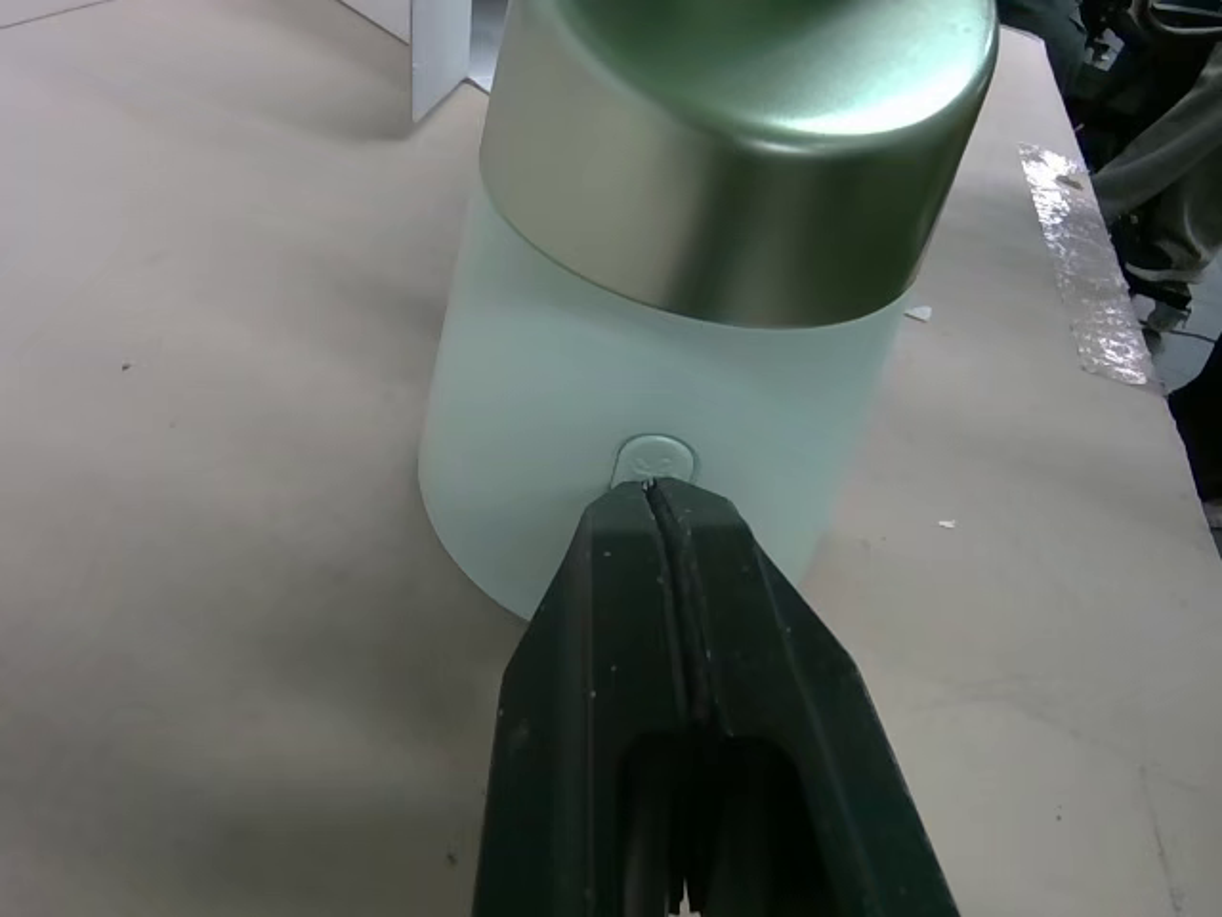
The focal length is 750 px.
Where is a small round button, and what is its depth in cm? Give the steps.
Position in the image: (653, 461)
Edge pixels: (615, 461), (693, 455)
Size in the image = √((693 − 615)² + (461 − 455)²) = 78 px
Physical size ≈ 1.0 cm
Distance = focal length × physical size ÷ size in the image = 750 × 1.0 ÷ 78 = 9.6 cm
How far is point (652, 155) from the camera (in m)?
0.075
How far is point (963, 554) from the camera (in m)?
0.155
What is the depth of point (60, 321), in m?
0.149
